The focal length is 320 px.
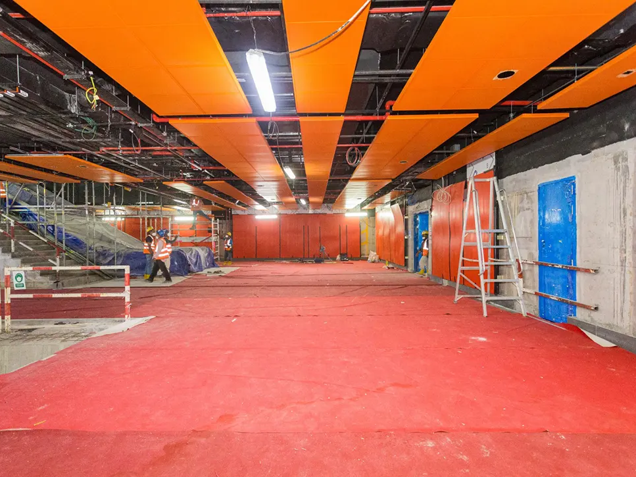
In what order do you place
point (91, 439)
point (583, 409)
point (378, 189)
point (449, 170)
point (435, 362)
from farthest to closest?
1. point (378, 189)
2. point (449, 170)
3. point (435, 362)
4. point (583, 409)
5. point (91, 439)

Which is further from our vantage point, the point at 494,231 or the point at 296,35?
the point at 494,231

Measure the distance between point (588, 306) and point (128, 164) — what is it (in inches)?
394

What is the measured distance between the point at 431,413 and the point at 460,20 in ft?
10.7

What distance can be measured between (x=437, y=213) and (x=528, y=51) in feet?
23.9

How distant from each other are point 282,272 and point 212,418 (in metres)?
11.2

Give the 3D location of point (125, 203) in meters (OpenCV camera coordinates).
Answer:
(-10.05, -1.82, 16.38)

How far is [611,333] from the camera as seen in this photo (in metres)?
4.44

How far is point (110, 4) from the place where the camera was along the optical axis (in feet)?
8.10

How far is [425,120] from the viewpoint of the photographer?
518 centimetres

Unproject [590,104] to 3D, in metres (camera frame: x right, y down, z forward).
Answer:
(3.75, -1.84, 4.58)

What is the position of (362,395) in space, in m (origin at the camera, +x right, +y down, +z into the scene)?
(0.39, 1.41, 2.89)

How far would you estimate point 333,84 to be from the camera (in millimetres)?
3961

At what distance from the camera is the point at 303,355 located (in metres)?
3.87

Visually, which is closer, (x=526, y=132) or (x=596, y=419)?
(x=596, y=419)

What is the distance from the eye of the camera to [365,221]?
21233 millimetres

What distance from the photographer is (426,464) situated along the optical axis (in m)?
2.05

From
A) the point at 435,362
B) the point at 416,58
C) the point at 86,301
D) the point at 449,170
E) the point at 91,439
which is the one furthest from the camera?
the point at 449,170

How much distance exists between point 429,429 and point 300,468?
1.02 metres

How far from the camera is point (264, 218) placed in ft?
69.2

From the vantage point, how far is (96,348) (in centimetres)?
400

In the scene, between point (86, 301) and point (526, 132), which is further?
point (86, 301)

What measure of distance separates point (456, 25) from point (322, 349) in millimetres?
3665
